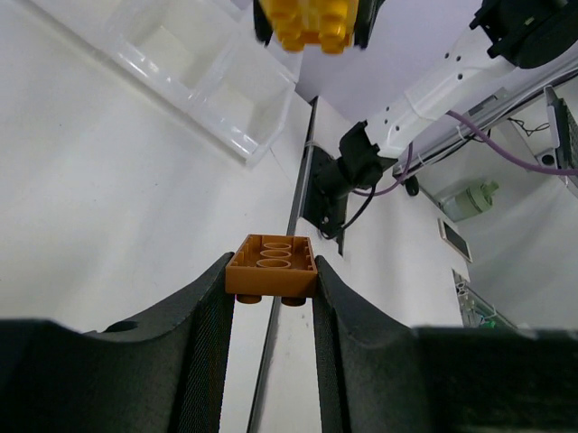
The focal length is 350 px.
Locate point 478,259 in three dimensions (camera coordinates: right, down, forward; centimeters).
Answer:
(69.1, 14.8, 127.4)

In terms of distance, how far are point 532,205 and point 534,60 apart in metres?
0.863

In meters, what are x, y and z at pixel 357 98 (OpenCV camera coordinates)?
(0.162, -0.279, 0.821)

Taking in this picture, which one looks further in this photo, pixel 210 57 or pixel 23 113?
pixel 210 57

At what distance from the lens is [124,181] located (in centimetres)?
39.1

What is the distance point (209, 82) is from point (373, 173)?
27.6cm

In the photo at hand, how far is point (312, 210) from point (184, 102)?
257 mm

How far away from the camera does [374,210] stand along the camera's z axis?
0.766 m

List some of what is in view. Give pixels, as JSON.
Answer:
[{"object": "orange brick", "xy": [272, 263]}]

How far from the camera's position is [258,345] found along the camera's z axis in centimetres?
40.9

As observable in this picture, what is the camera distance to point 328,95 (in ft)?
2.691

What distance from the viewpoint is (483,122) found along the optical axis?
808 millimetres

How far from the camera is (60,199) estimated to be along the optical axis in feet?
1.101

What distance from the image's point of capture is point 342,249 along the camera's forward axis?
622 mm

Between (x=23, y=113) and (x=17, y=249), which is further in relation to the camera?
(x=23, y=113)

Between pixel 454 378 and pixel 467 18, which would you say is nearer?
pixel 454 378

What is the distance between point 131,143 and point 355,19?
36.6cm

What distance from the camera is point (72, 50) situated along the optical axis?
1.394ft
